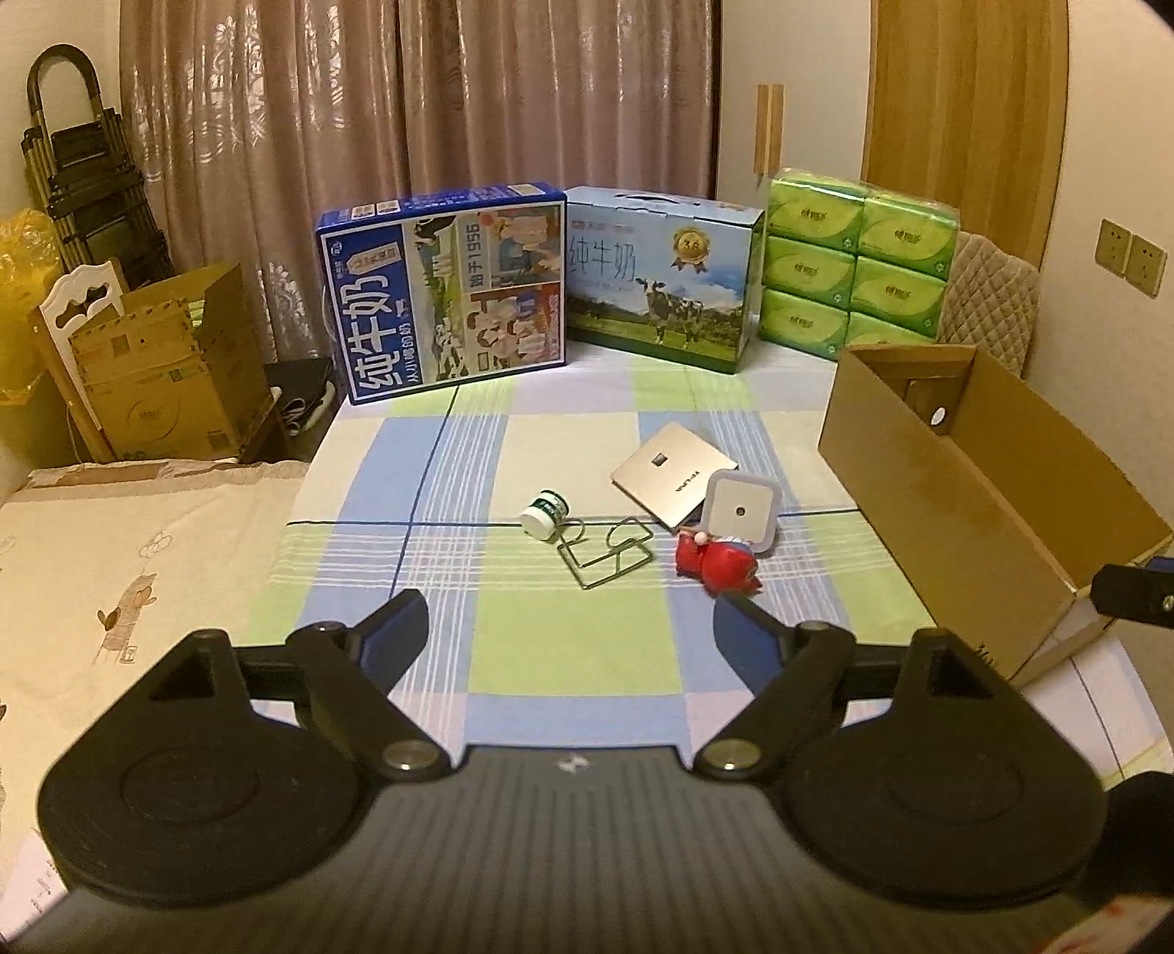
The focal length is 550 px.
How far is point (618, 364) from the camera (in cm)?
70.3
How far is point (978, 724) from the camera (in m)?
0.054
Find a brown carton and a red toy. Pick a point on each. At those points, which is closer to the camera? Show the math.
Brown carton: at (1000, 511), depth ≈ 28.8 cm
Red toy: at (723, 564), depth ≈ 39.1 cm
Depths: 28.8 < 39.1
Closer to the camera: brown carton
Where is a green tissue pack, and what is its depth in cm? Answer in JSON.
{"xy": [805, 269], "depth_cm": 66.3}
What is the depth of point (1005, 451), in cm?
47.0
